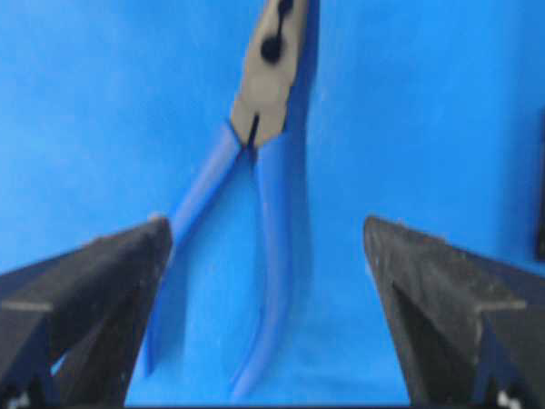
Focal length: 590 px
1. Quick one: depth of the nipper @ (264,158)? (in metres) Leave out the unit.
0.193
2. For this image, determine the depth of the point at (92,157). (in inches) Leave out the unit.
8.3
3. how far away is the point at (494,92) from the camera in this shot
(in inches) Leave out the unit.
7.6
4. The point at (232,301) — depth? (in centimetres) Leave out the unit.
20.7
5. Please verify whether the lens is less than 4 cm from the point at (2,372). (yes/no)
no
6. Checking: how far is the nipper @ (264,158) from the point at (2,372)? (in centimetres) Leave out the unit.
12.7
